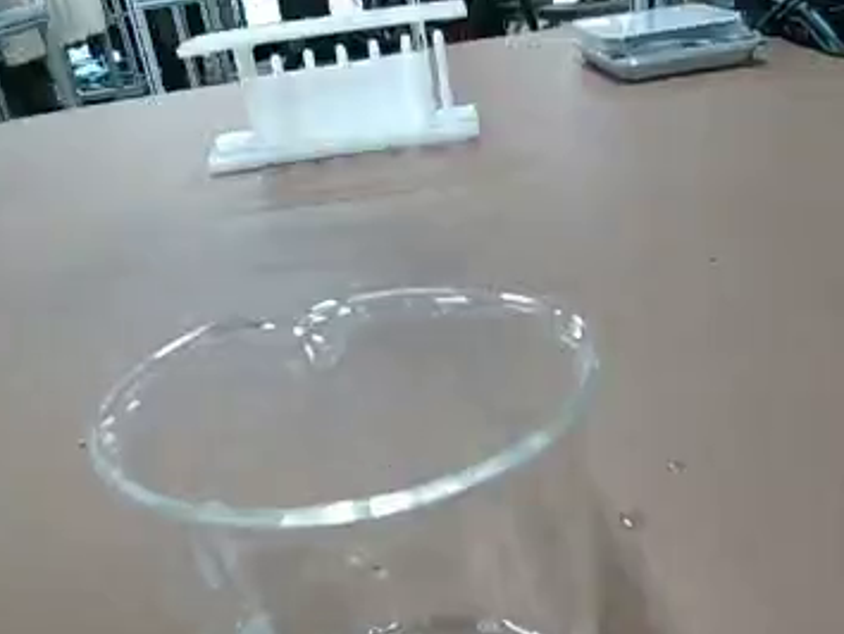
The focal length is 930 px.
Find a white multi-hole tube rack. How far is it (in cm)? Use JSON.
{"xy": [380, 101], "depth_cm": 73.4}
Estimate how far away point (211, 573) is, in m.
0.18
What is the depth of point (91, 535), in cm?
29.5
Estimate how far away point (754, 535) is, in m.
0.25
